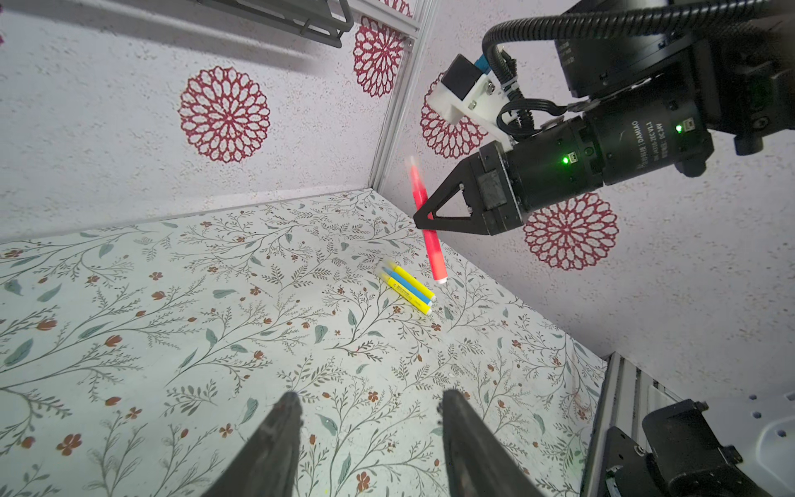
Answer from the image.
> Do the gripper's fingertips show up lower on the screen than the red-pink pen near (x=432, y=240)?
Yes.
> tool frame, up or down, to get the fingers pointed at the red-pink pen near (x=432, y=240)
It's down in the gripper's frame.
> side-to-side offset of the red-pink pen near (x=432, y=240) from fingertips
Should be 6.5 cm right.
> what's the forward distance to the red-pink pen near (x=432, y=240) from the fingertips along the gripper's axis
Estimated 20.9 cm.
